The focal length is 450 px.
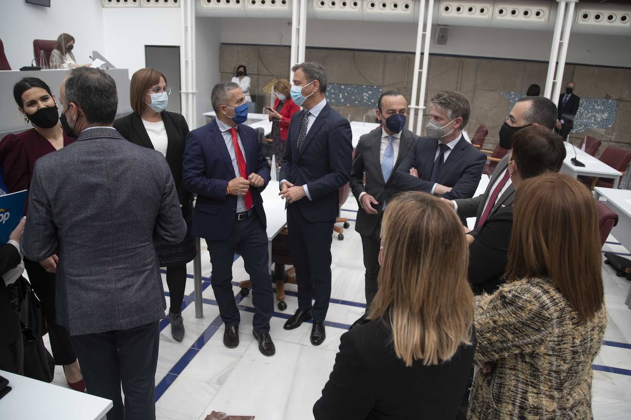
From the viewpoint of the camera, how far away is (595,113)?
1006 cm

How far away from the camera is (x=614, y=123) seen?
10012 mm

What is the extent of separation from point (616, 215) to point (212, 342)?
9.59 feet

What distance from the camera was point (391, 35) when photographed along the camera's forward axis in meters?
10.8

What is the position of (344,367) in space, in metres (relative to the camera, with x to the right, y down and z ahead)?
(0.08, 0.41, 1.18)

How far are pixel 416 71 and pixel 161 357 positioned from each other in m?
7.49

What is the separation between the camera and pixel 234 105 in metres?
2.88

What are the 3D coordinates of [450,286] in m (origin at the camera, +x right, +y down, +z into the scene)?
(0.36, 0.20, 1.20)

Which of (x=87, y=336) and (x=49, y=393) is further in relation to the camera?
(x=87, y=336)

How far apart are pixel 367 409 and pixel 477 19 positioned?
30.3 ft

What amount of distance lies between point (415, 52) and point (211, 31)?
16.7 feet

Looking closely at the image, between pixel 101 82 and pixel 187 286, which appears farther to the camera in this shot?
pixel 187 286

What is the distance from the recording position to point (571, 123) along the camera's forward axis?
8.96 meters

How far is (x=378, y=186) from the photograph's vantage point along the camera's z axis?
3140 mm

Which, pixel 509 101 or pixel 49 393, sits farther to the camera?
pixel 509 101

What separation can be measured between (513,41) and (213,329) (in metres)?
9.79

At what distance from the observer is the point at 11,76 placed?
18.1 feet

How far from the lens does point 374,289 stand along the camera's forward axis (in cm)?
320

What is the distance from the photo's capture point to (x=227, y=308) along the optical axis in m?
3.19

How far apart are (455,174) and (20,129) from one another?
546 centimetres

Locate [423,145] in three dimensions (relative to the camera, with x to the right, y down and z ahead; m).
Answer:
(0.73, -0.44, 3.04)

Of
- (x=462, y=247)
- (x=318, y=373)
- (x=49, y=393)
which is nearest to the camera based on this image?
(x=462, y=247)

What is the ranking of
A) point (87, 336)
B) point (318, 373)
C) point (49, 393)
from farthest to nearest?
point (318, 373), point (87, 336), point (49, 393)
